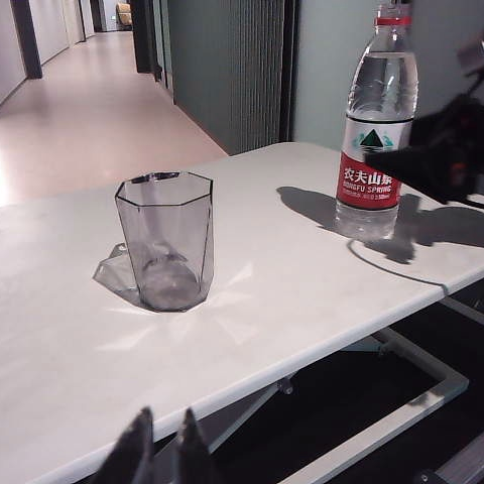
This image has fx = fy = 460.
Input: is the bottle at [382, 98] on the gripper's right side
[1] No
[2] Yes
Output: 2
